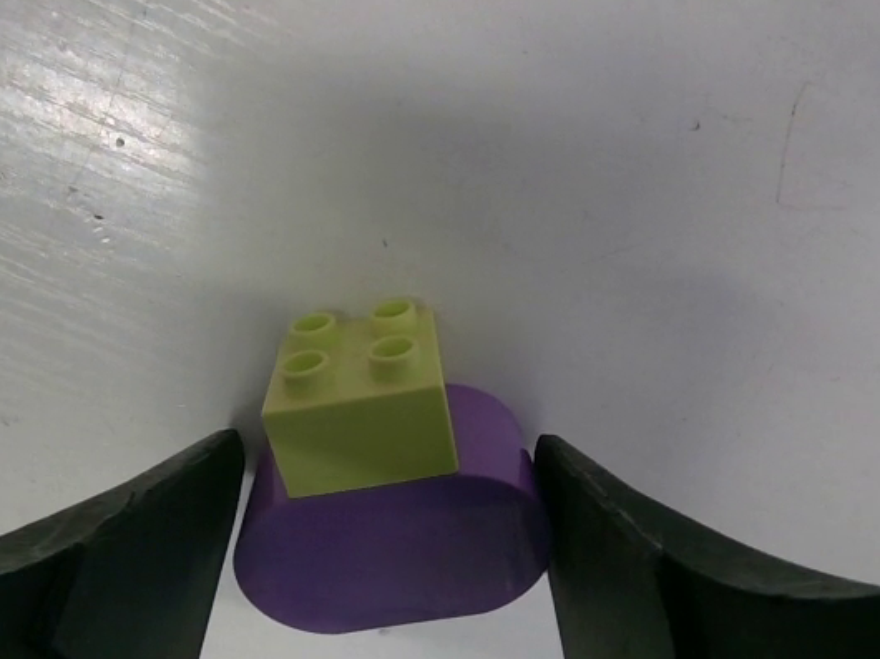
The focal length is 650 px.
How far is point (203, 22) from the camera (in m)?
0.109
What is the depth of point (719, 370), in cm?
14.6
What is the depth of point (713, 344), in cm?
14.2
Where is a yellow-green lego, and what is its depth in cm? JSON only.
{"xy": [359, 395], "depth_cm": 11.0}
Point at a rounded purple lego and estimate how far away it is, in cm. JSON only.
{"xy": [396, 545], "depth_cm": 12.4}
